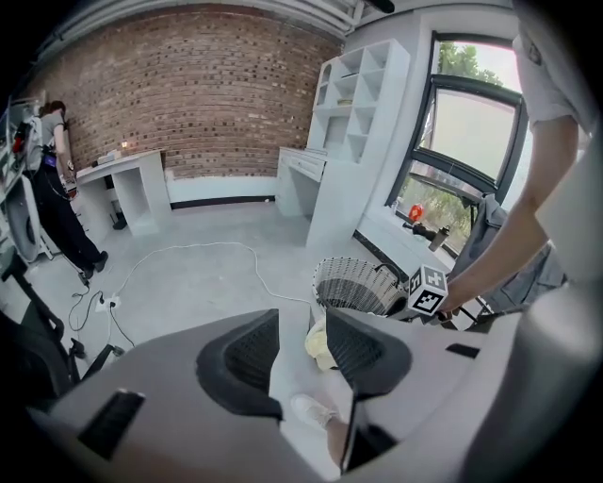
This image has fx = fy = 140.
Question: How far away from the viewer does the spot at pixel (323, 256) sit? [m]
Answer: 1.246

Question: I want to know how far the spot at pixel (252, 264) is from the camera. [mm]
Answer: 1011

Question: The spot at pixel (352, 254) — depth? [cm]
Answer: 135.2

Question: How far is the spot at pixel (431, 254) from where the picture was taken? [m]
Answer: 0.879

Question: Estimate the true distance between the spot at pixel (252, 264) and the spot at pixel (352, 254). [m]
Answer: 0.922

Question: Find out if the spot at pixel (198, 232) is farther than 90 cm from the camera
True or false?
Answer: true

